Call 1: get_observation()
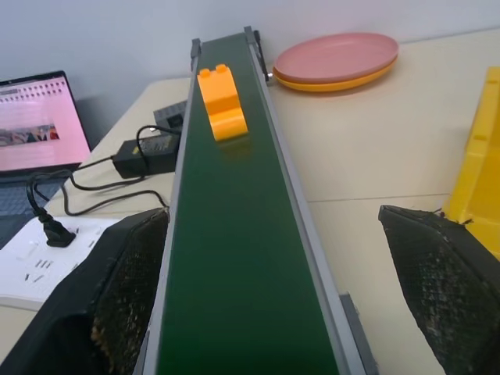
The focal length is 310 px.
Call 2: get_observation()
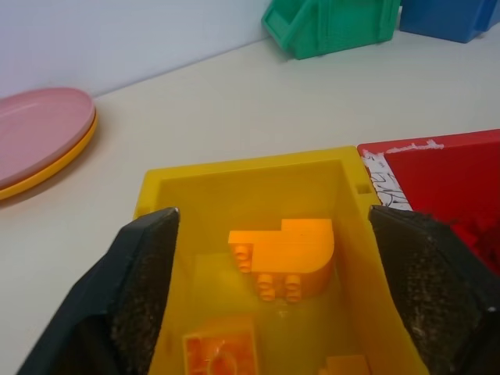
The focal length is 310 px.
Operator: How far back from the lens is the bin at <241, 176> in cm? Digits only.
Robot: 19.0
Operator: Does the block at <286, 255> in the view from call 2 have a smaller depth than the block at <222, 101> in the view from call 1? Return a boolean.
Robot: True
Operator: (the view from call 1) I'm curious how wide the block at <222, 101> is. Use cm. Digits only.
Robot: 3.2
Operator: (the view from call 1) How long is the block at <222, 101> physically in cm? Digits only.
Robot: 6.9
